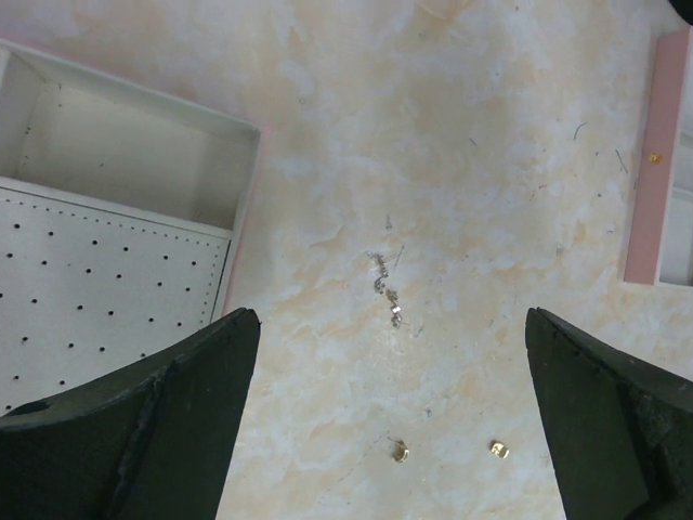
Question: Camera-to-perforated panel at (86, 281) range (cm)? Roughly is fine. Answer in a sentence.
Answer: Along the camera's viewing axis, the perforated panel at (86, 281) is 21 cm out.

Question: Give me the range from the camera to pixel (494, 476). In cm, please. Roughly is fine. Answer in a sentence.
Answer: The estimated depth of pixel (494, 476) from the camera is 37 cm.

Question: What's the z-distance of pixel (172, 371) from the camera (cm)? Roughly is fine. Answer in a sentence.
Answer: The photo places pixel (172, 371) at a depth of 10 cm.

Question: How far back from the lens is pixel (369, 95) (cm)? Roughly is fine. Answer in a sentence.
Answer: Pixel (369, 95) lies at roughly 32 cm from the camera.

